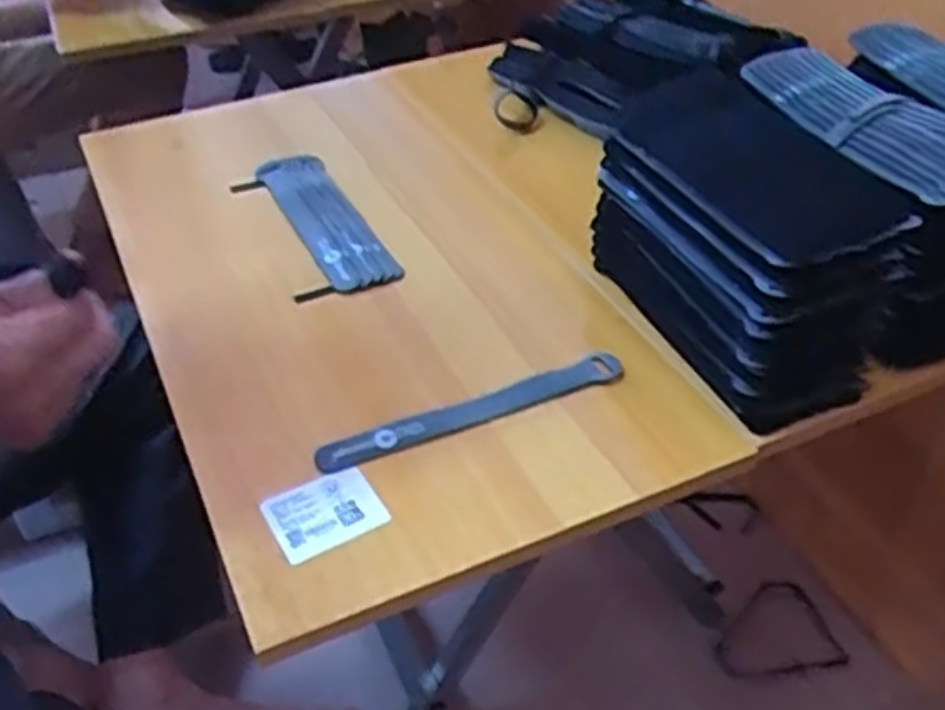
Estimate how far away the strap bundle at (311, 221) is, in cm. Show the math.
Opposite edges: (264, 162), (383, 285)
Real size ≈ 13.5 cm
Size in the image = √((383 − 264)² + (285 − 162)²) = 171 px
Focal length ≈ 950 px
Depth = focal length × real size ÷ size in the image = 950 × 13.5 ÷ 171 = 75.0 cm
